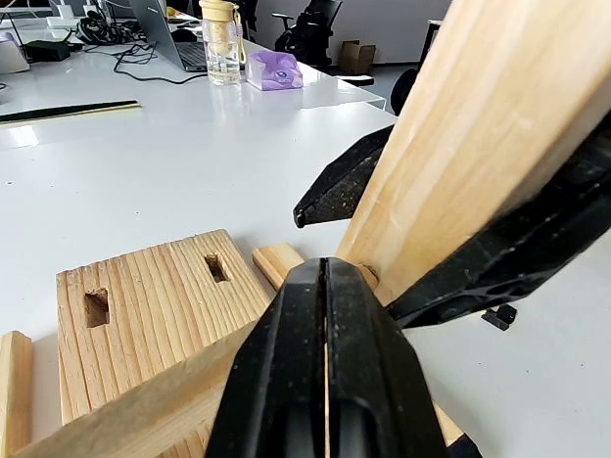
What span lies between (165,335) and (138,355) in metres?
0.018

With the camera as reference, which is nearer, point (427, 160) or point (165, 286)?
point (427, 160)

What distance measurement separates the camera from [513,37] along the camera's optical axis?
6.2cm

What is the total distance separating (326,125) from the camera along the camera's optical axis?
544 mm

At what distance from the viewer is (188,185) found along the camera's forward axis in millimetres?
360

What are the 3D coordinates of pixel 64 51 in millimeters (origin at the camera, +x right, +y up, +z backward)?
(-530, 389, -694)

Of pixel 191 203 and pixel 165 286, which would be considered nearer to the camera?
pixel 165 286

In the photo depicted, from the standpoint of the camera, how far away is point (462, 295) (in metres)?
0.085

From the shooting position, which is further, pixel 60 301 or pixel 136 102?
pixel 136 102

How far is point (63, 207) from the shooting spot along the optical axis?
0.311 metres

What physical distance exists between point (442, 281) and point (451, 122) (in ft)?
0.138

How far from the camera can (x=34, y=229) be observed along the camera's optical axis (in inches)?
11.19

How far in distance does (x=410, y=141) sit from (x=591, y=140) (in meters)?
0.043

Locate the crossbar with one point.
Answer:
(110, 420)

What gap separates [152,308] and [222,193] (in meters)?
0.180

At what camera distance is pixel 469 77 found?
0.070 meters

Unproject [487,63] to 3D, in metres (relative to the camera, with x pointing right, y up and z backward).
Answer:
(0.040, 0.036, -0.066)

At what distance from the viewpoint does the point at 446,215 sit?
81 millimetres
